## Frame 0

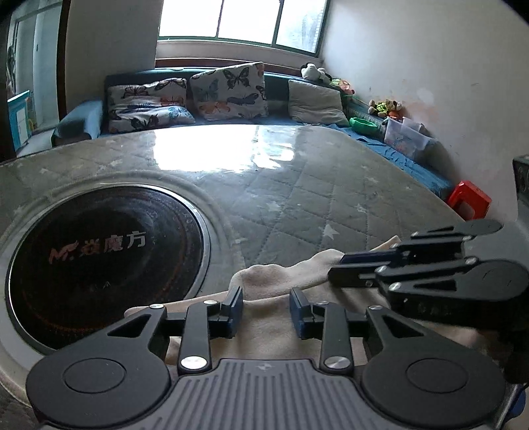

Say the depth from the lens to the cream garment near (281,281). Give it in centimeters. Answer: ~17.6 centimetres
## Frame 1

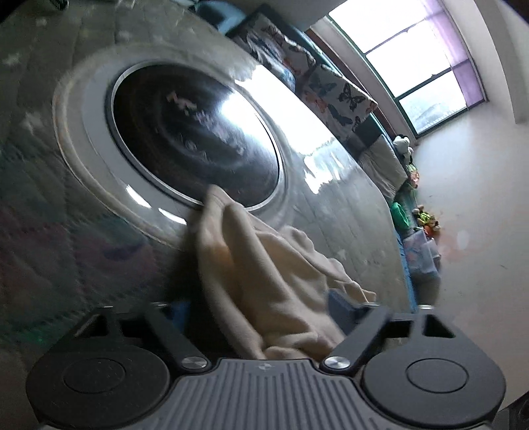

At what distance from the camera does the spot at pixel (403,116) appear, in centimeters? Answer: ~253.6 centimetres
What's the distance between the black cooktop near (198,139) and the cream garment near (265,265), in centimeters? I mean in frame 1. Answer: ~14.5 centimetres
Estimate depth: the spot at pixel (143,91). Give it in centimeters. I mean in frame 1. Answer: ~19.1 centimetres
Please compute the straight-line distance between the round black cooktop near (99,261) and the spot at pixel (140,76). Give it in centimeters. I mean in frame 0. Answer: ~190.4 centimetres
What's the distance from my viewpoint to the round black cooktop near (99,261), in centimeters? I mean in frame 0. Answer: ~18.6 centimetres
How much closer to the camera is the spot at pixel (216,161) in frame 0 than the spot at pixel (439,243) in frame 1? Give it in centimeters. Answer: 162.6 centimetres
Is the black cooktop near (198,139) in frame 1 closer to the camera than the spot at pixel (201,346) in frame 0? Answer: No
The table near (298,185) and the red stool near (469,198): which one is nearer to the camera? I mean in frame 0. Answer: The table
